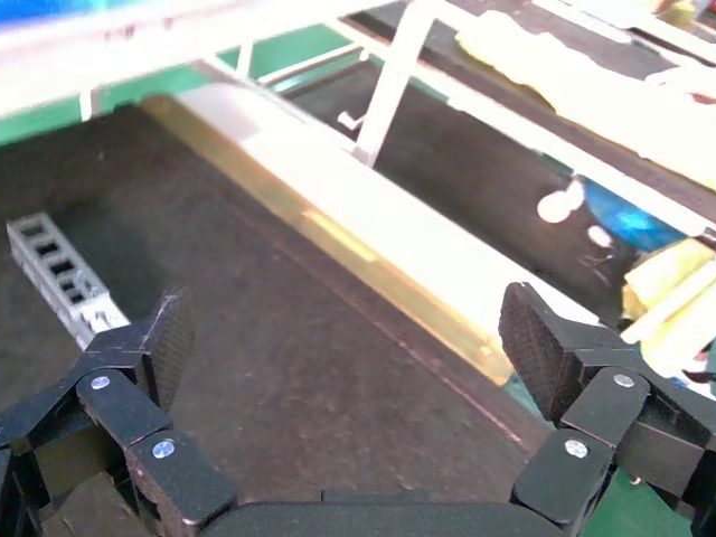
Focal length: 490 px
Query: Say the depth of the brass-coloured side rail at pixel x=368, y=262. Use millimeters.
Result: 442
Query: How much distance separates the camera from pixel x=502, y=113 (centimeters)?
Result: 89.4
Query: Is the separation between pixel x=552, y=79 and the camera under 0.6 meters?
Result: no
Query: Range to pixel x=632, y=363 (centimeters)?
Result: 11.8
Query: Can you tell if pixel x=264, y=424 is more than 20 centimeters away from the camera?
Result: yes
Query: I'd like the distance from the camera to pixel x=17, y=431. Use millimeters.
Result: 87
